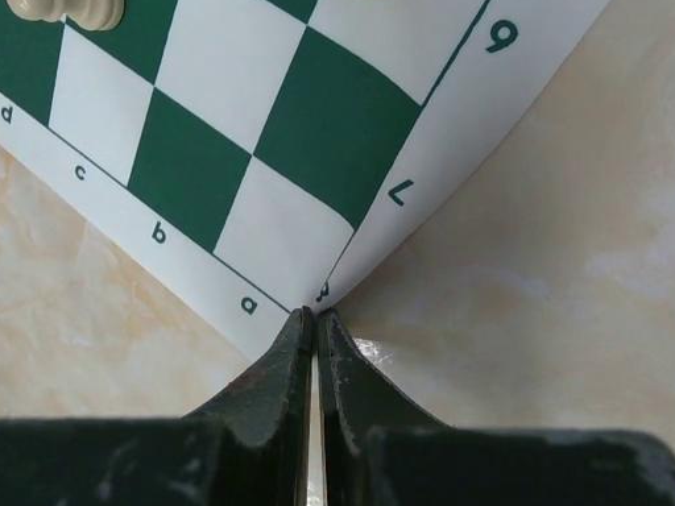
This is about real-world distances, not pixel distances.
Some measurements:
the point at (646, 256) distance from the point at (57, 298) ... 20cm
nearest to cam (the point at (646, 256)|the point at (265, 58)) ... The point at (646, 256)
extra camera distance the point at (57, 298) compared to the point at (609, 376) ... 9cm
the point at (351, 287) to the point at (609, 376) dist ... 7cm
nearer item, the point at (564, 222) vs the point at (119, 207) ... The point at (564, 222)
